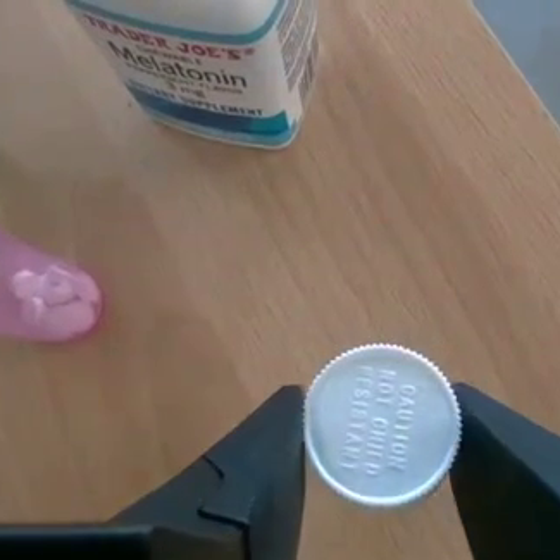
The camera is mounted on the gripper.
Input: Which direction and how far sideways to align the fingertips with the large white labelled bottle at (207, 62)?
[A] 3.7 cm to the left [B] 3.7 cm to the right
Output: A
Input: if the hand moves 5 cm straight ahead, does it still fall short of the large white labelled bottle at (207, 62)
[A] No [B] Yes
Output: A
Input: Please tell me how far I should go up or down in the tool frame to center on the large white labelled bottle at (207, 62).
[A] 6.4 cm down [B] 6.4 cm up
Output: B
